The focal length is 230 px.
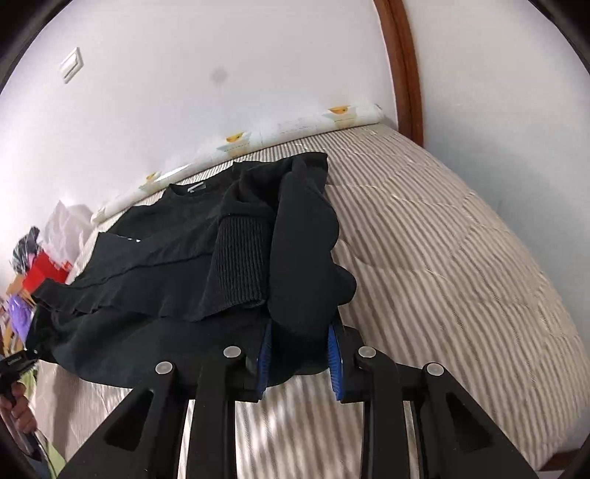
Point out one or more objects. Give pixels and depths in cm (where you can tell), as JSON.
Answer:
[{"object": "ribbed cuff", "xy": [240, 265], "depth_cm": 11.0}, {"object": "white patterned roll", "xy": [295, 129], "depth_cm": 42.9}, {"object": "sweater", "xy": [207, 258]}, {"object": "striped quilt", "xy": [460, 258], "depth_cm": 15.5}]

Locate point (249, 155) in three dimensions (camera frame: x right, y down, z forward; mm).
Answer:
(-107, -205, 444)

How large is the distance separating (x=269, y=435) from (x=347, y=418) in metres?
0.049

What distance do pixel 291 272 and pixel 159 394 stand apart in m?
0.078

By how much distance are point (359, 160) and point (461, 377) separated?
30.7 centimetres

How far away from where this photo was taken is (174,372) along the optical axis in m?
0.061

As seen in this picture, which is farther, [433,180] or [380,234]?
[433,180]

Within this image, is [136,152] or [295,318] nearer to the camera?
[295,318]

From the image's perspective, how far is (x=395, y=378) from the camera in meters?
0.062

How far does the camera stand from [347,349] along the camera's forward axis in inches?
3.13

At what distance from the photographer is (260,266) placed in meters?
0.111

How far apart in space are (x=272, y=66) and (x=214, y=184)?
0.304 meters

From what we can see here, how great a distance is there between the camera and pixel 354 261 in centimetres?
18.6

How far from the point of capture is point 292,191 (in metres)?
0.127

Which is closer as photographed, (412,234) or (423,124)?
(412,234)

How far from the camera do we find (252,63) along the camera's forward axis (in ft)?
1.139

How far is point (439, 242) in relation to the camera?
0.172m

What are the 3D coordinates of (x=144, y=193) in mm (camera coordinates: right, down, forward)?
(-391, -147, 461)
